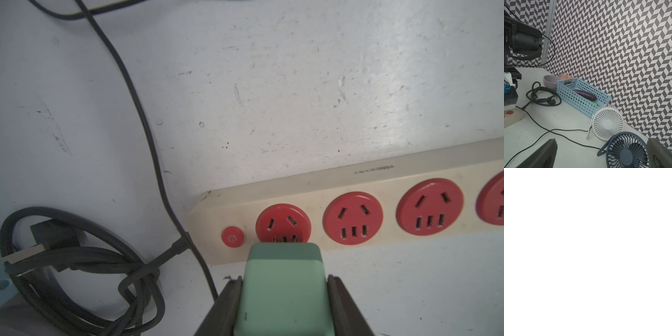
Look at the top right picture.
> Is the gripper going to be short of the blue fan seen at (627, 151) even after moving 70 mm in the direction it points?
yes
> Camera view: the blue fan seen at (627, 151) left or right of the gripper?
right
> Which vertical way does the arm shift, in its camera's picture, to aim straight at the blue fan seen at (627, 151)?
down
